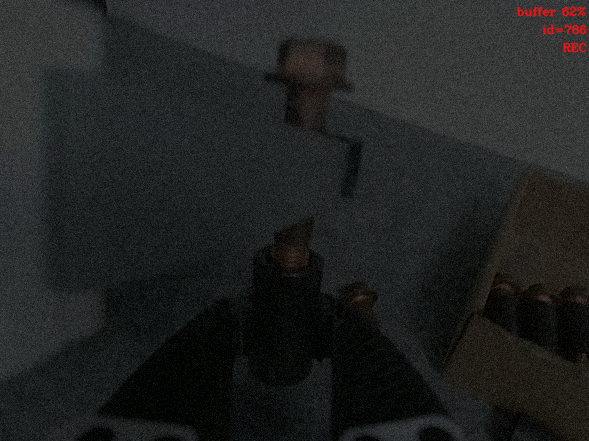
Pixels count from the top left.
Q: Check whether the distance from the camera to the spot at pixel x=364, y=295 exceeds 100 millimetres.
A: Yes.
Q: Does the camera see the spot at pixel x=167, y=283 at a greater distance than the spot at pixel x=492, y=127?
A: No.
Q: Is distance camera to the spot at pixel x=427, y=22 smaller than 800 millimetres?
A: Yes.
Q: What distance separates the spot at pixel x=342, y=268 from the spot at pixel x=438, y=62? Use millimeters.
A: 271 millimetres.
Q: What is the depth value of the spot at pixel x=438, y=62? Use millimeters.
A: 415 millimetres.
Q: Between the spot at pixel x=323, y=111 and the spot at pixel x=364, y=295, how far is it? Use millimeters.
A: 147 millimetres.
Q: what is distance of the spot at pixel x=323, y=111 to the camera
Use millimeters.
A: 94 millimetres.
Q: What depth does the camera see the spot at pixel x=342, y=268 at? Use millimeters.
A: 255 millimetres.
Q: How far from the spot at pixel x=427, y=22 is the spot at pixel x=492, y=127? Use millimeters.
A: 121 millimetres.
